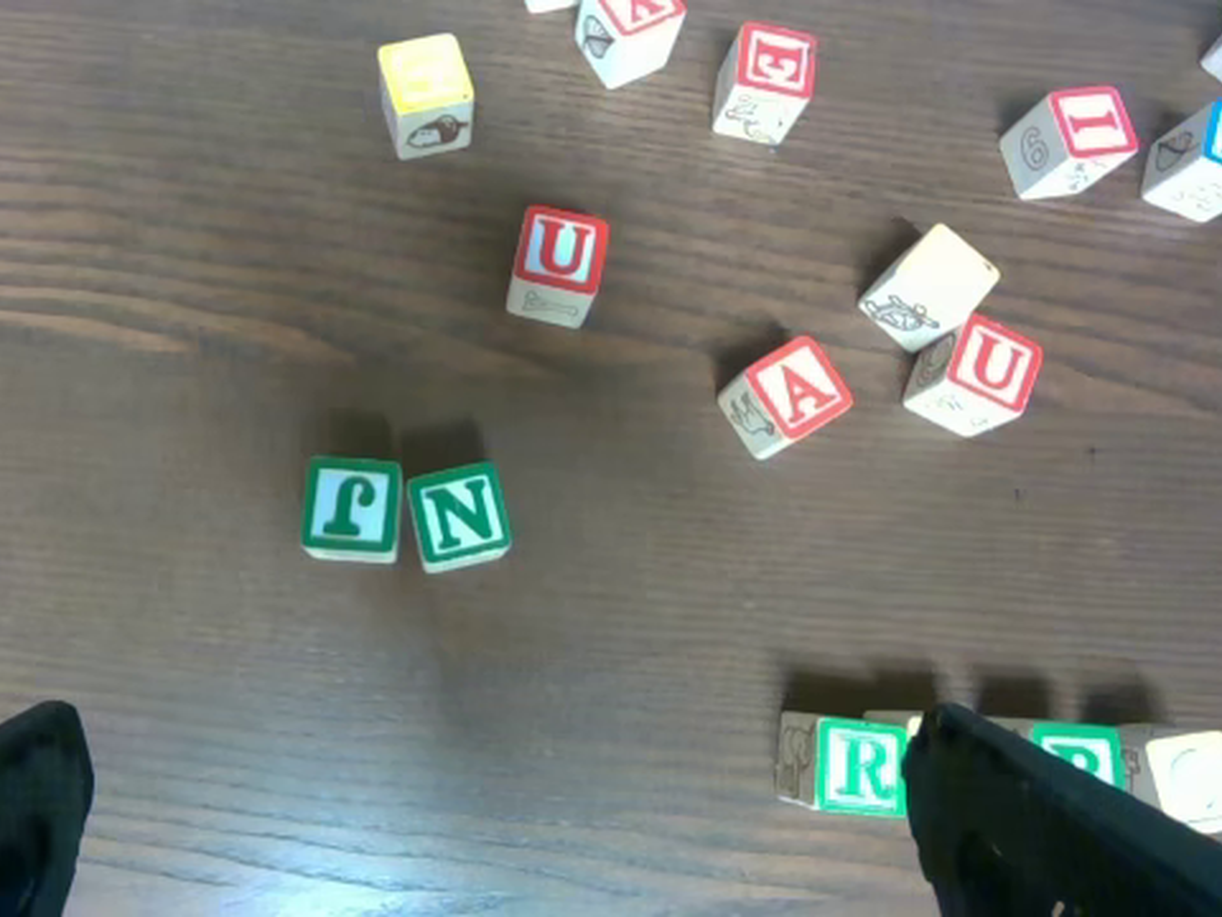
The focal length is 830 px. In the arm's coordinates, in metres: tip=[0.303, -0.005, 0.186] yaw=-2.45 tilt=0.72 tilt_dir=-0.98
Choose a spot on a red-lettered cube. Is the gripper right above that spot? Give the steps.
Red-lettered cube: pixel (785, 396)
Spot straight below the gripper: (434, 706)
Error right in the image ≈ 0.117 m
Error up in the image ≈ 0.105 m
Image right, in the arm's axes = (cos(yaw), sin(yaw)) = (cos(-2.45), sin(-2.45)) = (-0.770, -0.638)
Image up, in the arm's axes = (-sin(yaw), cos(yaw)) = (0.638, -0.770)
Move = error right × image right + error up × image up = 0.117 × (-0.770, -0.638) + 0.105 × (0.638, -0.770) = (-0.023, -0.155) m
New position = tip + move = (0.303, -0.005) + (-0.023, -0.155) = (0.280, -0.160) m
Length of the move = √((-0.023)² + (-0.155)²) = 0.157 m
Lined up (within 0.02 m)? 0.157 ≥ 0.02, so no
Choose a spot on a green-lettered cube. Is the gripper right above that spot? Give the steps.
Green-lettered cube: pixel (350, 500)
Spot straight below the gripper: (434, 706)
Error right in the image ≈ -0.030 m
Error up in the image ≈ 0.065 m
Image right, in the arm's axes = (cos(yaw), sin(yaw)) = (cos(-2.45), sin(-2.45)) = (-0.770, -0.638)
Image up, in the arm's axes = (-sin(yaw), cos(yaw)) = (0.638, -0.770)
Move = error right × image right + error up × image up = -0.030 × (-0.770, -0.638) + 0.065 × (0.638, -0.770) = (0.065, -0.031) m
New position = tip + move = (0.303, -0.005) + (0.065, -0.031) = (0.368, -0.036) m
Length of the move = √(0.065² + (-0.031)²) = 0.072 m
Lined up (within 0.02 m)? 0.072 ≥ 0.02, so no
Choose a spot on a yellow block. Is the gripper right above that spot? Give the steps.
Yellow block: pixel (423, 67)
Spot straight below the gripper: (434, 706)
Error right in the image ≈ -0.011 m
Error up in the image ≈ 0.226 m
Image right, in the arm's axes = (cos(yaw), sin(yaw)) = (cos(-2.45), sin(-2.45)) = (-0.770, -0.638)
Image up, in the arm's axes = (-sin(yaw), cos(yaw)) = (0.638, -0.770)
Move = error right × image right + error up × image up = -0.011 × (-0.770, -0.638) + 0.226 × (0.638, -0.770) = (0.153, -0.167) m
New position = tip + move = (0.303, -0.005) + (0.153, -0.167) = (0.456, -0.172) m
Length of the move = √(0.153² + (-0.167)²) = 0.226 m
Lined up (within 0.02 m)? 0.226 ≥ 0.02, so no
